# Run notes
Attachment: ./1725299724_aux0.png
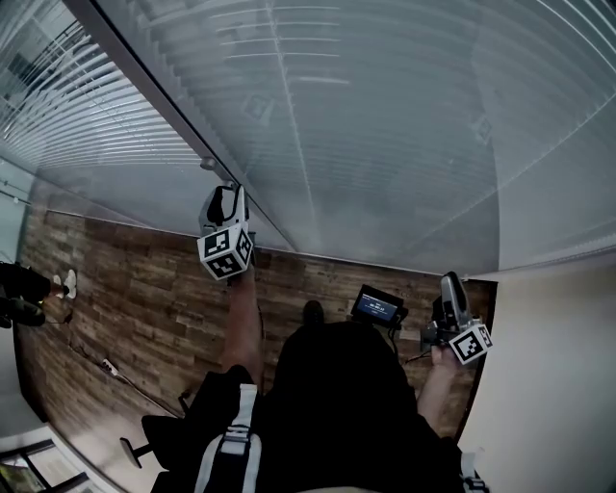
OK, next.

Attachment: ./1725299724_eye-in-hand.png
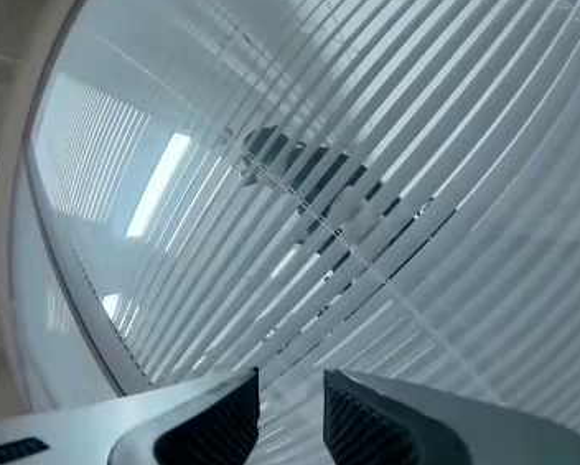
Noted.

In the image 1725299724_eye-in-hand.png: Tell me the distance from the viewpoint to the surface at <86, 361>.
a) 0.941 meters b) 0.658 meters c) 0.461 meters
c)
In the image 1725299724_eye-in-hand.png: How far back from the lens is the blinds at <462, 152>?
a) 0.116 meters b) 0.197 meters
b)
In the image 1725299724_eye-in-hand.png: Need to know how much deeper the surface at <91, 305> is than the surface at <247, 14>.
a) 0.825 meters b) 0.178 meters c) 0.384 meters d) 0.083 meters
b)
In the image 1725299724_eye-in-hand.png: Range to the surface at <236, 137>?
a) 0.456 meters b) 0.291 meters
b)
